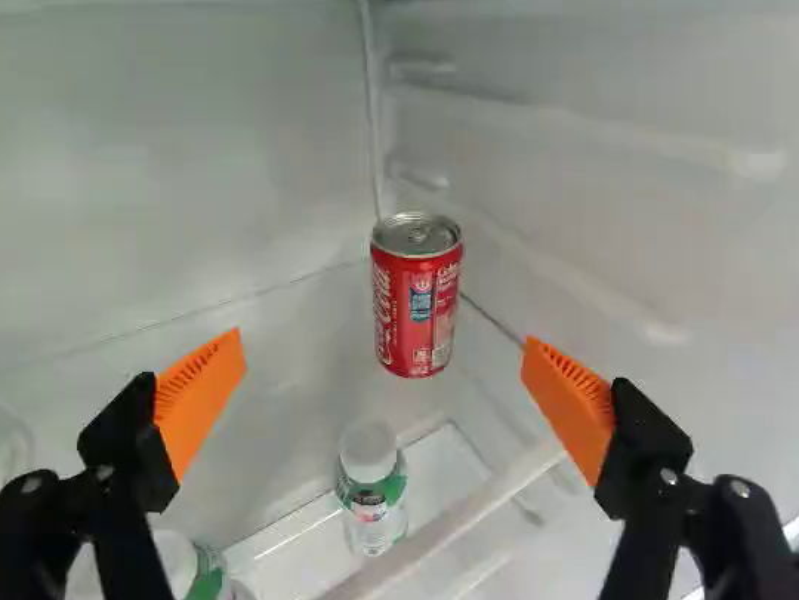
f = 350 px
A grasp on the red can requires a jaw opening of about 5 cm.
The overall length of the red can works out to 11 cm.
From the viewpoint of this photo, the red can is 20 cm away.
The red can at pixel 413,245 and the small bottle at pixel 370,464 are 15 cm apart.
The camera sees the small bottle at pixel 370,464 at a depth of 24 cm.
